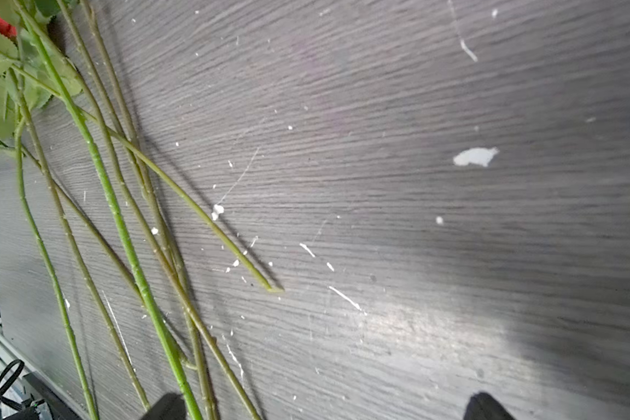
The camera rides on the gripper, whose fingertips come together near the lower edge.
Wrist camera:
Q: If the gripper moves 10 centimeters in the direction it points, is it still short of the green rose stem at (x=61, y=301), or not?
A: Yep
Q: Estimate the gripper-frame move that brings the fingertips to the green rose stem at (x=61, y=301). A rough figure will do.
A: 25 centimeters to the left, then 15 centimeters down, then 22 centimeters forward
